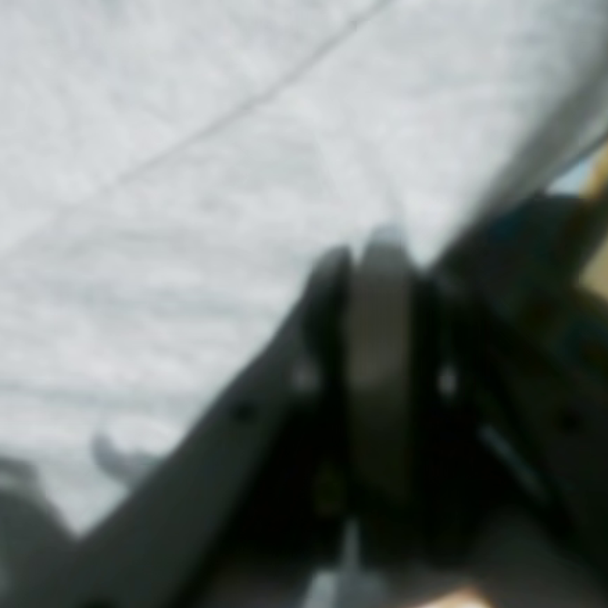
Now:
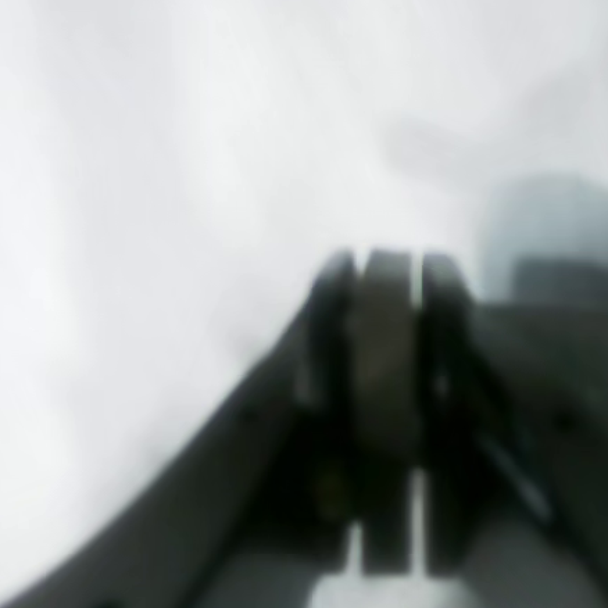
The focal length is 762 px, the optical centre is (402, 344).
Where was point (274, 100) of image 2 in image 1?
out of view
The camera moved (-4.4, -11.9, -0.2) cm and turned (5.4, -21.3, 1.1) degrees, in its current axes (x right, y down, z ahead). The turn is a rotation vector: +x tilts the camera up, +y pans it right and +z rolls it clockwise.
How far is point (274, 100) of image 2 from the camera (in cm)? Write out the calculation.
Match in image 1: out of view, so can't triangulate
Depth ≈ 20.9 cm
